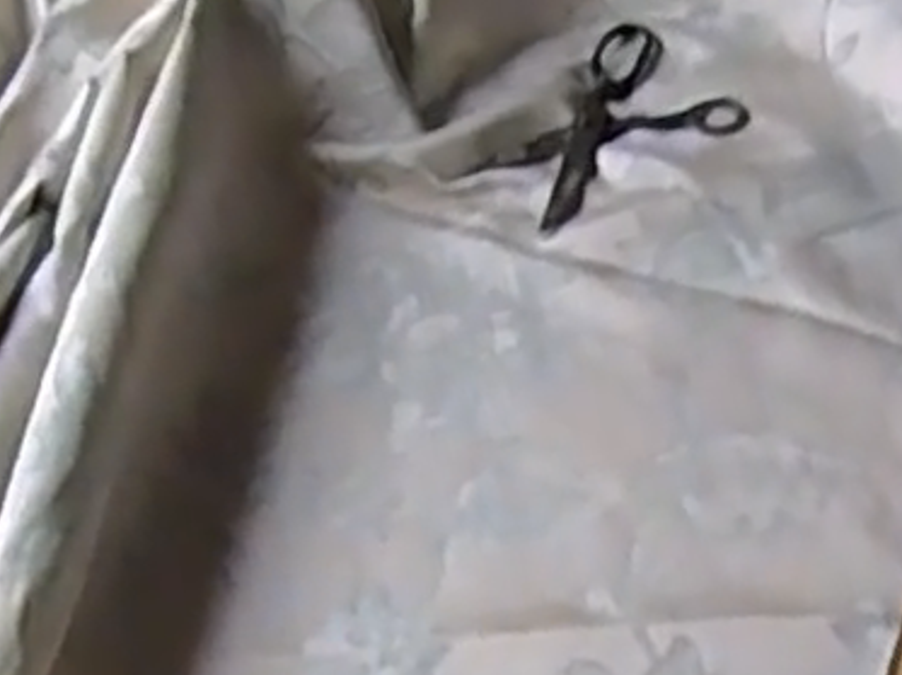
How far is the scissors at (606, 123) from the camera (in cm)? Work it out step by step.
Edge pixels: (625, 22), (477, 174)
Actual size parallel to the image plane ≈ 13.1 cm
Size in the image = √((625 − 477)² + (174 − 22)²) = 212 px
Focal length ≈ 1630 px
Distance from the camera = focal length × actual size / size in the image = 1630 × 13.1 / 212 = 100.7 cm
